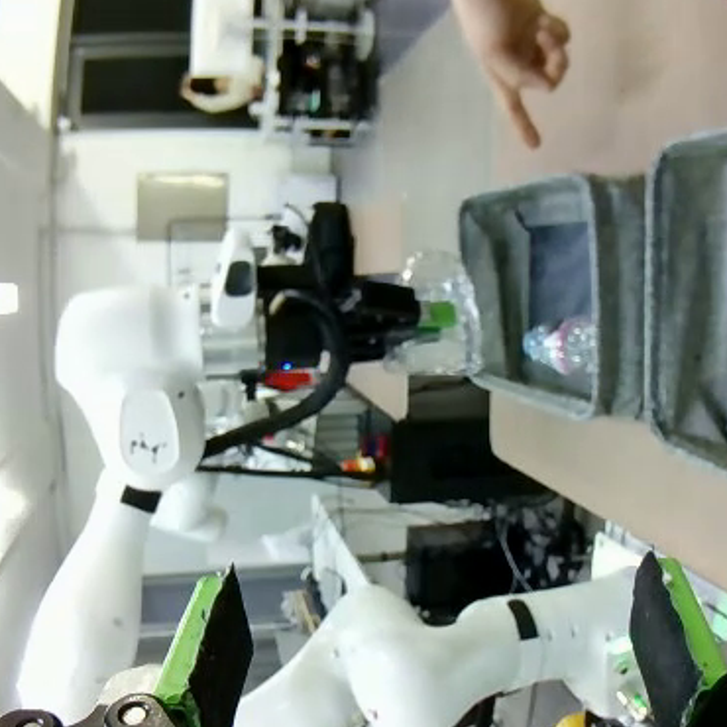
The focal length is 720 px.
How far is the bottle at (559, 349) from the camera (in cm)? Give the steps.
Real span ≈ 4.8 cm
Endpoints: (559, 323), (559, 372)
Apparent span = 372 − 323 = 49 px
Depth = focal length × real span / apparent span = 720 × 4.8 / 49 = 70.5 cm
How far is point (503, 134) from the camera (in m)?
0.905
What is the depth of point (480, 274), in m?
0.846
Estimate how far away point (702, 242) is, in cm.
50.1
